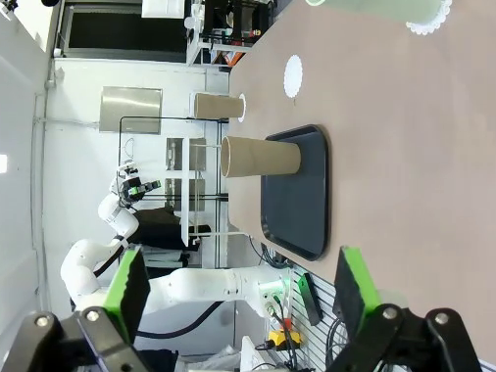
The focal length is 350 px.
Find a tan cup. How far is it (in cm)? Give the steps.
Pixel: (245, 157)
Edge pixels: (221, 156), (300, 156)
Size in pixels = 300 - 221 = 79 px
Real size ~ 16.9 cm
Distance = focal length * real size / size in pixels = 350 * 16.9 / 79 = 74.9 cm
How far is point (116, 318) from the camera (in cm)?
10.0
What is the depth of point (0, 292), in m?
2.74
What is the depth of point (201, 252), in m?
4.69
